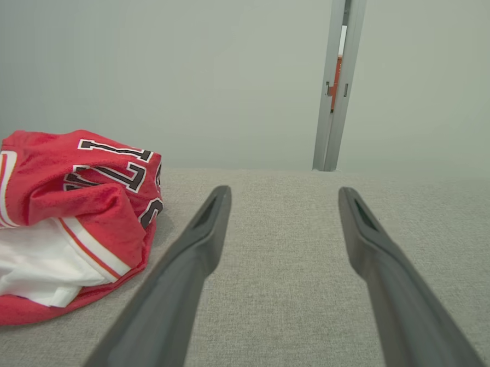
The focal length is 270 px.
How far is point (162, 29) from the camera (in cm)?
64.7
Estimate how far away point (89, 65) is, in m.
0.673
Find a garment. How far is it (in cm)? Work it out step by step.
Location: (53, 244)
Endpoints: (42, 132), (43, 319)
Apparent size = √((43 - 42)² + (319 - 132)²) = 187 px
Real size ≈ 16.3 cm
Depth = focal length × real size / apparent size = 270 × 16.3 / 187 = 23.5 cm
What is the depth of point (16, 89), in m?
0.687
